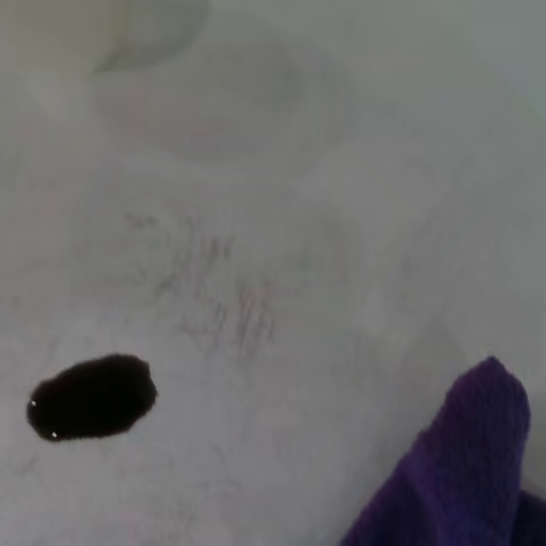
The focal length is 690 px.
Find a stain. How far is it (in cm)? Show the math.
Position in the image: (91, 395)
Opposite edges: (27, 417), (154, 383)
Apparent size = sqrt((154 - 27)**2 + (417 - 383)**2) = 131 px
True size ~ 4.2 cm
Distance from the camera = focal length * true size / apparent size = 690 * 4.2 / 131 = 22.1 cm
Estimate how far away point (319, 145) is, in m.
0.284
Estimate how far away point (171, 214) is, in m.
0.266
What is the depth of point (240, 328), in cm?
25.0
